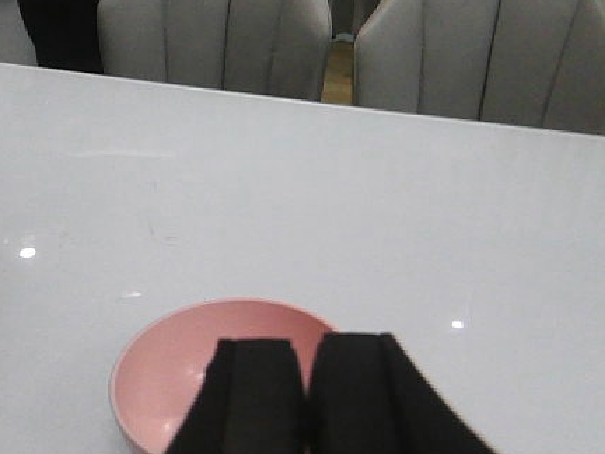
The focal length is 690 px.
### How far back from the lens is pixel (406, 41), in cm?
121.2 centimetres.

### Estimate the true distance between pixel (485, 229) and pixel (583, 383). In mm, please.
201 millimetres.

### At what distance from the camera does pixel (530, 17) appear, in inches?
46.6 inches.

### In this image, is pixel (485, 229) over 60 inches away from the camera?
No.

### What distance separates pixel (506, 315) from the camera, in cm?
52.3 centimetres.

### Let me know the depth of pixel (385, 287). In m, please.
0.547 metres.

